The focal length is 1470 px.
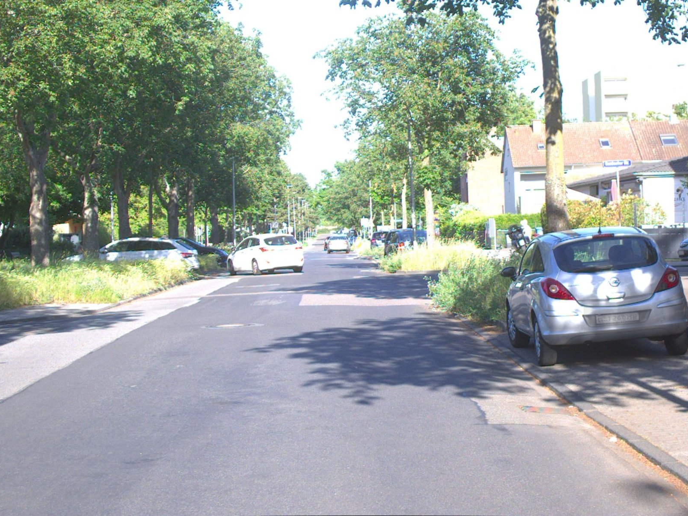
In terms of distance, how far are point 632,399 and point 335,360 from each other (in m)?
4.58

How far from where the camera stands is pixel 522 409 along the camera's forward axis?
42.4 ft

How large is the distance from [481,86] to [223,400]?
3804cm

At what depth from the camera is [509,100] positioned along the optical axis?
5190 centimetres

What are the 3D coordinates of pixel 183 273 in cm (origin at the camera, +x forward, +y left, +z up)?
(4481, 487, -46)

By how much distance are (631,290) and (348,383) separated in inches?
137

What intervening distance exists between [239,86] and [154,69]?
9.61 meters

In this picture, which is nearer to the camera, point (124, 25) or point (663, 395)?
point (663, 395)

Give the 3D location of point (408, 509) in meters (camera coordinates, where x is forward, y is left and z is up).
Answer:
(8.10, -0.35, -1.37)

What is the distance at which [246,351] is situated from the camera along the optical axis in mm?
18485

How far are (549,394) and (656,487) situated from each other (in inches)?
203

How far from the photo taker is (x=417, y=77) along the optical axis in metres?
50.9

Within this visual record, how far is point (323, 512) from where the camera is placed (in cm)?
790

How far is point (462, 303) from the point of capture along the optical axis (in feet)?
86.7

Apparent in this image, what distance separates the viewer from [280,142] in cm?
7395

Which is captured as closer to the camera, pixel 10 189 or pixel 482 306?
pixel 482 306

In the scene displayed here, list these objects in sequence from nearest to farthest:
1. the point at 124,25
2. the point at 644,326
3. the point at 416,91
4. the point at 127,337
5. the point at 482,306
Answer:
the point at 644,326, the point at 127,337, the point at 482,306, the point at 124,25, the point at 416,91

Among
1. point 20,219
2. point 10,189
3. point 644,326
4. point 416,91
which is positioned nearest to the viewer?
point 644,326

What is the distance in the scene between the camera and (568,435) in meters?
11.2

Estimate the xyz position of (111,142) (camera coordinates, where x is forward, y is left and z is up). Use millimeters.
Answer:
(48149, 7572, 3757)

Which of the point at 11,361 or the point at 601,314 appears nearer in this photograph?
the point at 601,314

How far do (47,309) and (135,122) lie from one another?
1850 centimetres

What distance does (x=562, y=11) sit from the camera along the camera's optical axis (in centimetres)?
2300
